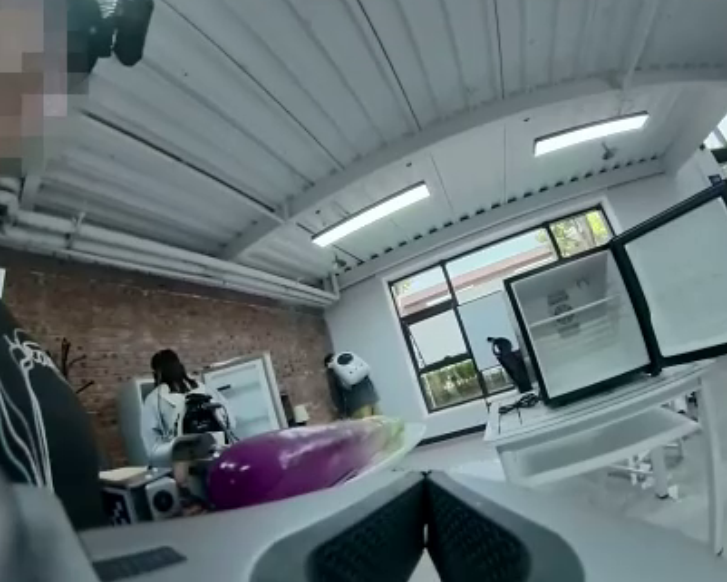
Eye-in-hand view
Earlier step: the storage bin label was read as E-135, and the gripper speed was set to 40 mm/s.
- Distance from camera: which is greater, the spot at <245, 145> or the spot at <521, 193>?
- The spot at <521, 193>.
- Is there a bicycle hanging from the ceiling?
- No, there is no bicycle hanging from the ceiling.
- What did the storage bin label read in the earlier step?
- The storage bin label read E-135.
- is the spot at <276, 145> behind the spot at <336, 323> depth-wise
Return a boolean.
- False
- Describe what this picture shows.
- A tilted, wide-angle view from just behind a dark gripper shows a shiny purple object in a bright room with a brick wall, a window, people in the background and an open, dark-framed cabinet on a white table.
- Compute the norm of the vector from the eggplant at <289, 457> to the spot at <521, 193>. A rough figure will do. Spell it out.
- Four hundred ten centimetres.
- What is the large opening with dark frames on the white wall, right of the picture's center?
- It is a window with several panes.
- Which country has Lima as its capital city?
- Peru
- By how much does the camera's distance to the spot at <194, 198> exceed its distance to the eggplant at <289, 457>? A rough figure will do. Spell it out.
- Two hundred sixteen centimetres.
